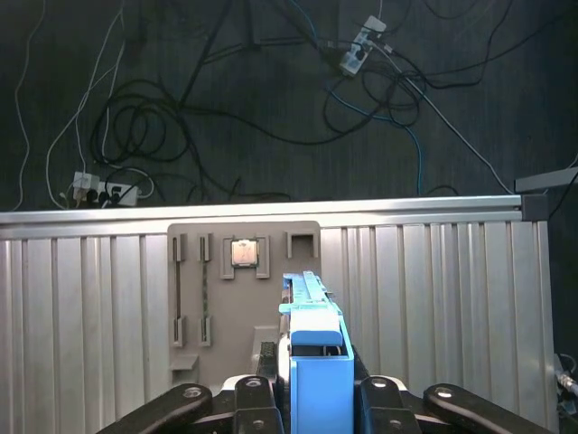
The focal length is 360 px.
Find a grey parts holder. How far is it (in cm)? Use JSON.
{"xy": [228, 267], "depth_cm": 47.1}
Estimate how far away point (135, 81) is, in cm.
127.2
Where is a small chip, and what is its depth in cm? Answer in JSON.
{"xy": [244, 249], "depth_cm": 46.8}
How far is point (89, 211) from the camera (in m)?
0.48
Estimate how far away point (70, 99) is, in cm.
126.6
